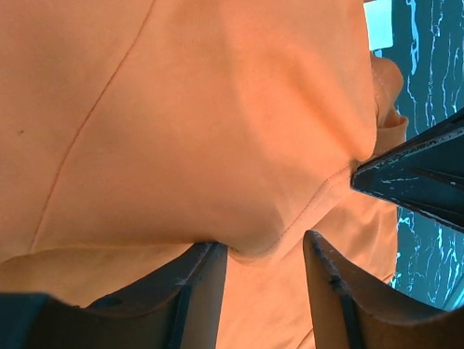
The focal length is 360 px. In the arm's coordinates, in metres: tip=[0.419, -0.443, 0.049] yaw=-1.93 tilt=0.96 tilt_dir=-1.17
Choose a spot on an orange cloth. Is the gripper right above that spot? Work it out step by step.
Orange cloth: pixel (161, 109)
Spot straight below the gripper: (244, 232)
Offset right in the picture ≈ -0.034 m
Offset up in the picture ≈ 0.053 m
Picture right, in the arm's axes = (cos(yaw), sin(yaw)) = (cos(-1.93), sin(-1.93)) = (-0.352, -0.936)
Picture up, in the arm's axes = (-sin(yaw), cos(yaw)) = (0.936, -0.352)
Move = offset right × picture right + offset up × picture up = -0.034 × (-0.352, -0.936) + 0.053 × (0.936, -0.352) = (0.062, 0.013) m
Target = tip + move = (0.419, -0.443) + (0.062, 0.013) = (0.481, -0.430) m
Length of the move = √(0.062² + 0.013²) = 0.063 m
Lined up (within 0.02 m)? 0.063 ≥ 0.02, so no
